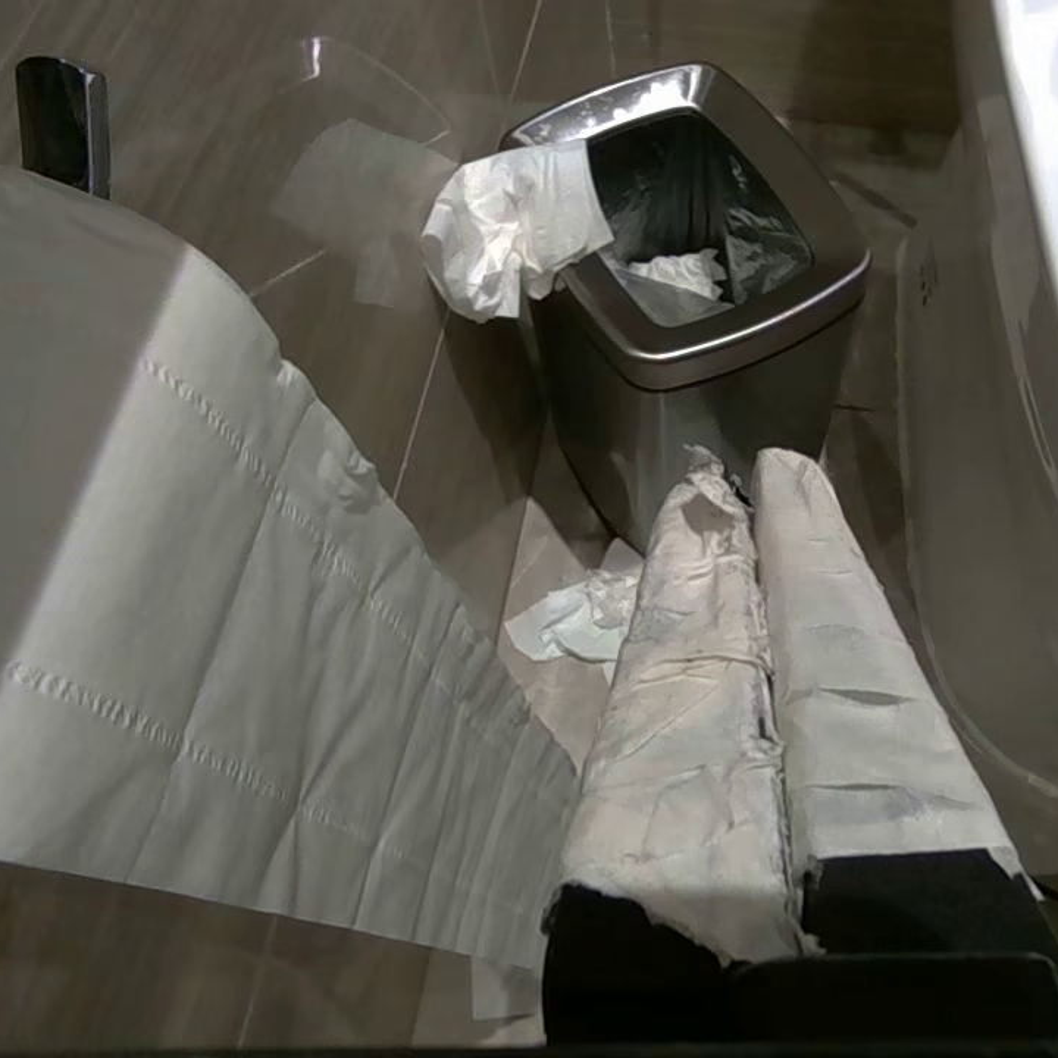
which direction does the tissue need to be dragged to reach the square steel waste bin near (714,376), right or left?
Right
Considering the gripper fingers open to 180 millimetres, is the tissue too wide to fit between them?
No
